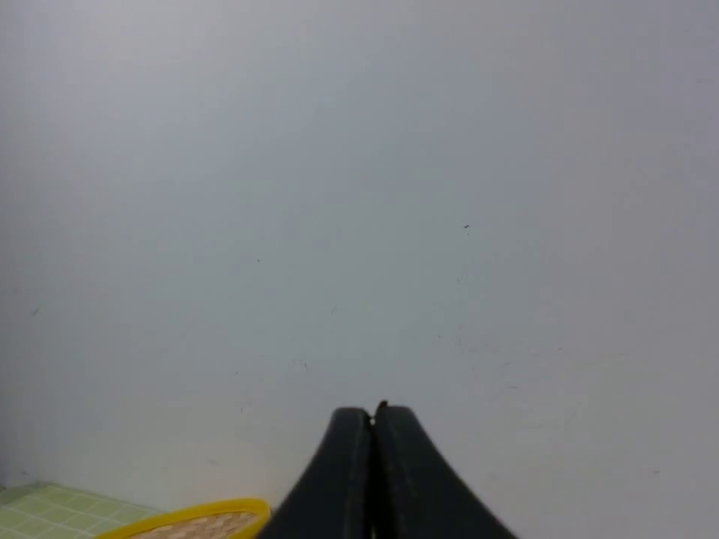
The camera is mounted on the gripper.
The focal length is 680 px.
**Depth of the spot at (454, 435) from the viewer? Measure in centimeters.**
72.1 centimeters

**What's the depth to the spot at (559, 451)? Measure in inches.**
26.3 inches

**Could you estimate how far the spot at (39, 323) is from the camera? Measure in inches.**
40.4 inches

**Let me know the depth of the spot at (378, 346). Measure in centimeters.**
74.9 centimeters

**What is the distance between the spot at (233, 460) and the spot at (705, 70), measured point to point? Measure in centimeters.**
68.5 centimeters

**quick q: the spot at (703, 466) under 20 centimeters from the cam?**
no

